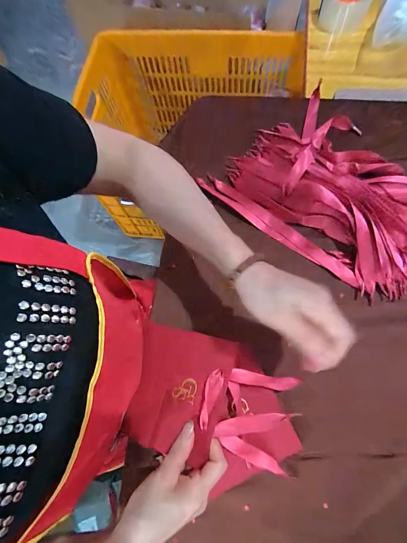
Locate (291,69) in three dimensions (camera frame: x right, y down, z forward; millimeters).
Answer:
(280, -616, 821)

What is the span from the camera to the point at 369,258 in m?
0.342

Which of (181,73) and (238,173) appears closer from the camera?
(238,173)

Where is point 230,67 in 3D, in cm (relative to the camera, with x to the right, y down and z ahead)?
(9.6, -65.9, 88.3)

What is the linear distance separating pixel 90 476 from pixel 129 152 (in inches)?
12.87

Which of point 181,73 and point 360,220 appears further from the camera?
point 181,73

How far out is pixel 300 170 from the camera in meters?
0.374

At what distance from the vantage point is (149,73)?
91.9 cm

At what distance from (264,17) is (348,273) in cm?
122.0

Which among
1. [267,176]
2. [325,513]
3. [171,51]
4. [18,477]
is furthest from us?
[171,51]

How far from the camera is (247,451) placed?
269 mm

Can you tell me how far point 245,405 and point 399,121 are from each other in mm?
551

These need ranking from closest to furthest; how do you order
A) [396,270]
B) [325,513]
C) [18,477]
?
[18,477] → [325,513] → [396,270]

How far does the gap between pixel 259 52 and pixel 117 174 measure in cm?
80.0

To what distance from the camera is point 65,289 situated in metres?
0.171

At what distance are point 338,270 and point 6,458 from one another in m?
0.396

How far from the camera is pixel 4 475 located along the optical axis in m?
0.136

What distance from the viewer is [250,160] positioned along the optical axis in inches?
16.08

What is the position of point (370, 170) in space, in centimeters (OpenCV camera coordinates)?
(26.6, -15.4, 39.2)

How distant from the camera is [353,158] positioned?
406mm

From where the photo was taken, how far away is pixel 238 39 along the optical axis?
79.8 centimetres

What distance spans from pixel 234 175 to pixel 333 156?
16.1cm

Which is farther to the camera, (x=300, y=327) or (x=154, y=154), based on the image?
(x=154, y=154)
